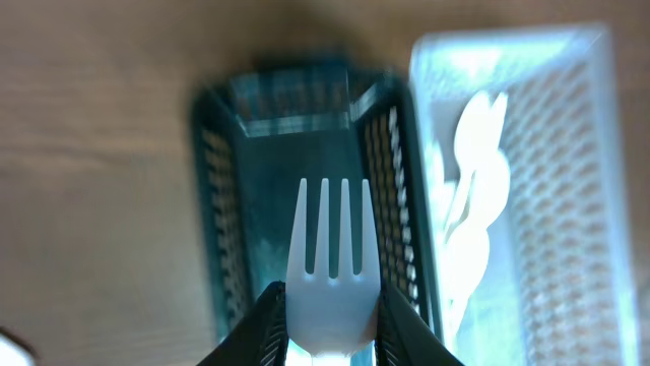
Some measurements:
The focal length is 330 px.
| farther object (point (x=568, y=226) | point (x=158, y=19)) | point (x=568, y=226) |
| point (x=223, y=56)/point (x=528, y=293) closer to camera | point (x=223, y=56) |
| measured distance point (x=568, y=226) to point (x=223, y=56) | 34.3 cm |
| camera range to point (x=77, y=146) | 24.0 cm |
